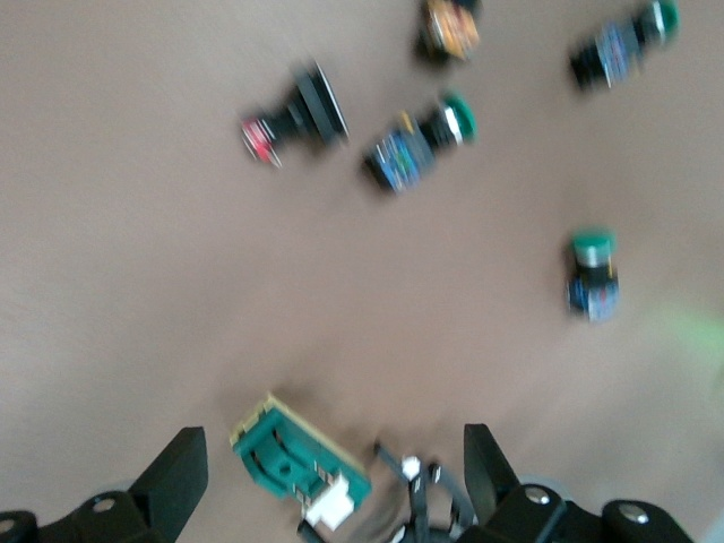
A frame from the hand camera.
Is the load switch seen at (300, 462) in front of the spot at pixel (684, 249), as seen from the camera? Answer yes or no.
Yes
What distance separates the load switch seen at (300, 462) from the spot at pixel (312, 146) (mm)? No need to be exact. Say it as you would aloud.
Two hundred twenty-four millimetres
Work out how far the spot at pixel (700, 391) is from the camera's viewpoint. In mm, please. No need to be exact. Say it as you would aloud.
Five hundred twenty-three millimetres
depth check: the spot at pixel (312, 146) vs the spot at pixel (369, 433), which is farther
The spot at pixel (369, 433)
